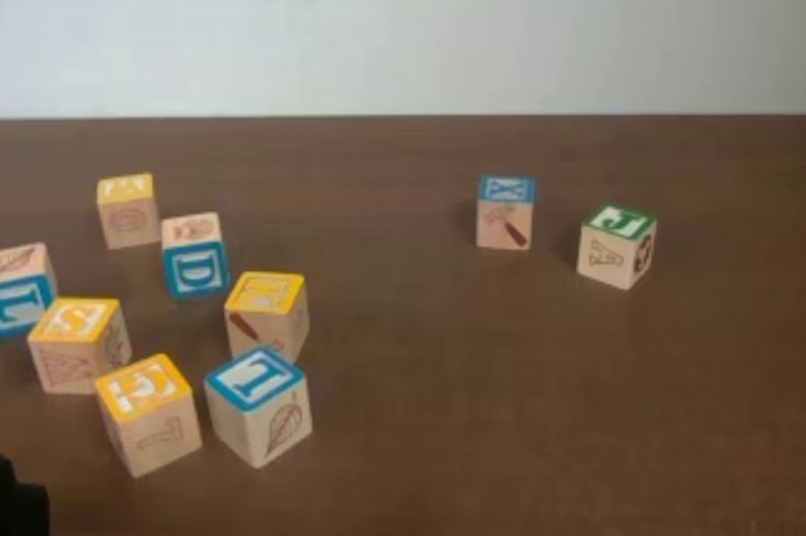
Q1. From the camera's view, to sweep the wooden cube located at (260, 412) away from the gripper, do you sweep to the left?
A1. yes

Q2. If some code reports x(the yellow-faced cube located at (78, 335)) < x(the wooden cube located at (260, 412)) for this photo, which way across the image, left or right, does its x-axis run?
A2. right

